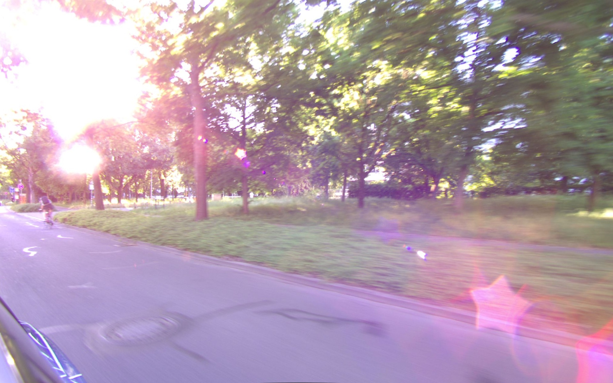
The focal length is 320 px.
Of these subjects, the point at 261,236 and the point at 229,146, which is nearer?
the point at 261,236

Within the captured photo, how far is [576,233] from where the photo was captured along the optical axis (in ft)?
25.8

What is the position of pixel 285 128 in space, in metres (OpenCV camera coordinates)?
(-0.90, -3.27, 17.29)

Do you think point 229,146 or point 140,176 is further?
point 140,176

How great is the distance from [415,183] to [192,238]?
29.2 meters

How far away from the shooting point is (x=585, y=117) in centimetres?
849

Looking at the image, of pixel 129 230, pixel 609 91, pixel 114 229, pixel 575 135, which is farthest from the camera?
pixel 114 229

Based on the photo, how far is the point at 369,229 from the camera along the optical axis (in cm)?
1128

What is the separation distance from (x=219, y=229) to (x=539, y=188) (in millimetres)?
28696

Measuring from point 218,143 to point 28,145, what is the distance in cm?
2918

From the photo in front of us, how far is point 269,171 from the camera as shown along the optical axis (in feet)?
73.6

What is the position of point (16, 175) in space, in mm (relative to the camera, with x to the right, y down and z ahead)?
(-38158, -1904, 42632)

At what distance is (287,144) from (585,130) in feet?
51.8

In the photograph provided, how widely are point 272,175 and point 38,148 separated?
31.1 meters

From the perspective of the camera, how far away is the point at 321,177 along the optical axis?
77.1ft

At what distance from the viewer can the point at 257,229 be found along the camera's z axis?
29.6 feet

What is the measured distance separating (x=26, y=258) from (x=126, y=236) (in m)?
3.57

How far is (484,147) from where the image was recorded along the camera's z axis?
10144 mm

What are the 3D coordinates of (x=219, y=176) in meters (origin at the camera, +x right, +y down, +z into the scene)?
(-4.68, -0.80, 18.18)

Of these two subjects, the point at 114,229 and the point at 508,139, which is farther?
the point at 114,229

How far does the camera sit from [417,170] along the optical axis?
27.7 meters

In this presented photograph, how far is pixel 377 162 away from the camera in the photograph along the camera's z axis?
907 inches

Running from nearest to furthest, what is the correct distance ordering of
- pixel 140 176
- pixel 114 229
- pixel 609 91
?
1. pixel 609 91
2. pixel 114 229
3. pixel 140 176
